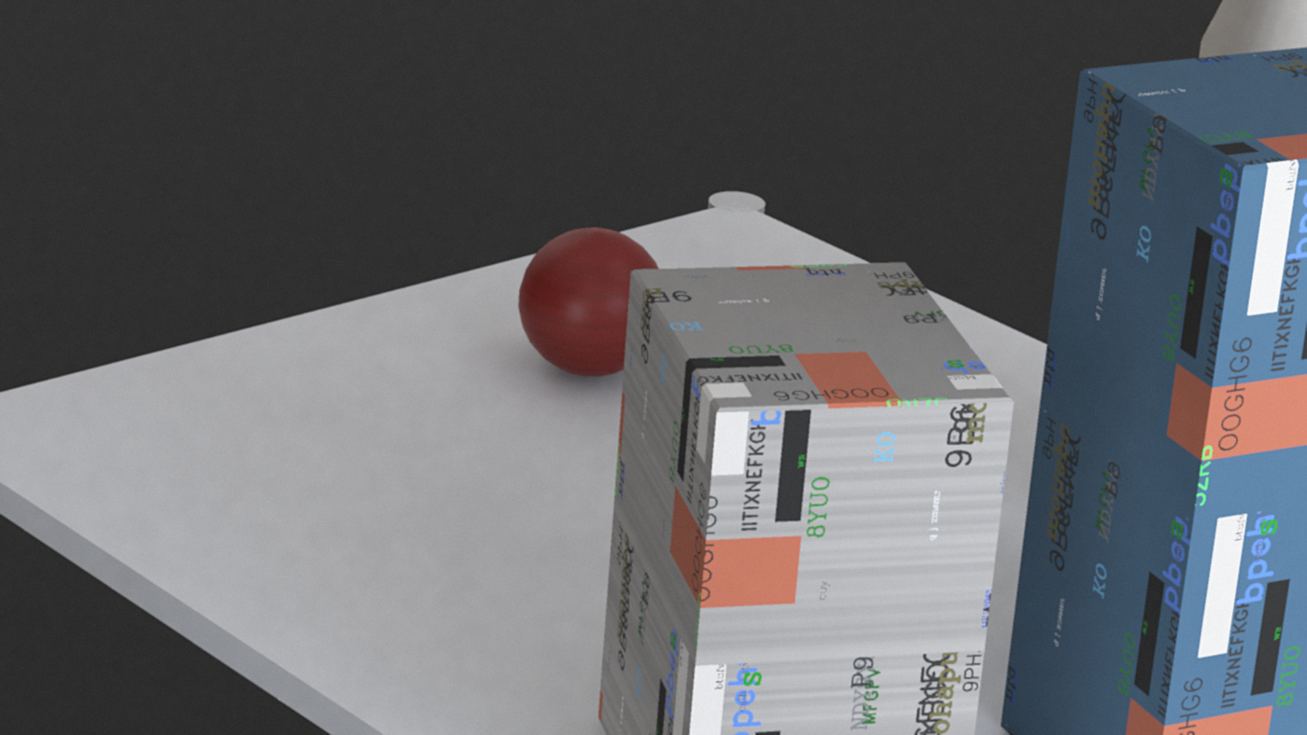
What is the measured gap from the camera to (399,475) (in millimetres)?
1033

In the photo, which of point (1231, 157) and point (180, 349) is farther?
point (180, 349)

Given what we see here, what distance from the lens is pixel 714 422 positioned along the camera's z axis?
80.3 cm

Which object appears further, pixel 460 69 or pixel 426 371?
pixel 460 69

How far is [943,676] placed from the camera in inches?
33.10

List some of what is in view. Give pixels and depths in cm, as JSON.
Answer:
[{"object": "box", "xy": [800, 506], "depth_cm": 81.5}]

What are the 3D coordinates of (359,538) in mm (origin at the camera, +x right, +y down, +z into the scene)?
(-77, 45, 996)

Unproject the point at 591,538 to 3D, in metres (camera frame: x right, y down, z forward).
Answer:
(-0.016, 0.045, 1.006)

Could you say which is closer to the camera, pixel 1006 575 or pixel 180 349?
pixel 1006 575

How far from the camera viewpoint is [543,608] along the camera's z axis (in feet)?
3.173

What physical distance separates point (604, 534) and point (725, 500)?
201 mm

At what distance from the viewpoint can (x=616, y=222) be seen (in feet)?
9.325

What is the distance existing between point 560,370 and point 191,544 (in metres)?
0.157

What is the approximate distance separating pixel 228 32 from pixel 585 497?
86.52 inches

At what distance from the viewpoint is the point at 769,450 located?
80.7cm

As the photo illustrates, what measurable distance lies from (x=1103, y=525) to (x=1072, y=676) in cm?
4.2

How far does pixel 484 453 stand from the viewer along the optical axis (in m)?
1.050

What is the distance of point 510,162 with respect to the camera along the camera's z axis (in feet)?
9.652
